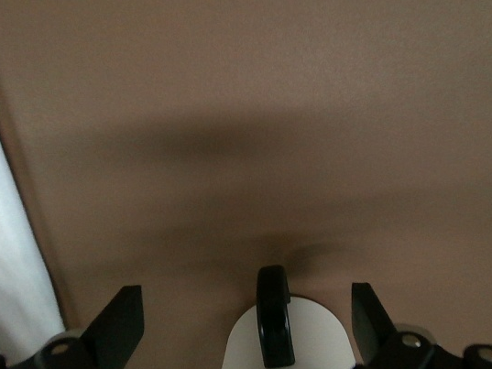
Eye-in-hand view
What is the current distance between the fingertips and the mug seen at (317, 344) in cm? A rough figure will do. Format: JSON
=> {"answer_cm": 7}
